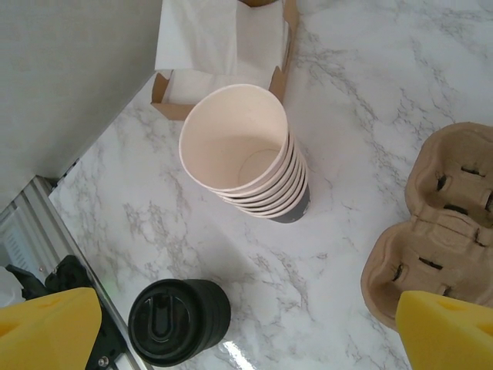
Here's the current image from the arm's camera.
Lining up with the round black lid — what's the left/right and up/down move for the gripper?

It needs 8.7 cm left and 18.7 cm down.

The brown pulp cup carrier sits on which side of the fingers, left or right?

Hmm, right.

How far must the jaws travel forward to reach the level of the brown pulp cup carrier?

Approx. 17.0 cm.

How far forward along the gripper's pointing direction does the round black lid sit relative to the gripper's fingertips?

It's 15.9 cm.

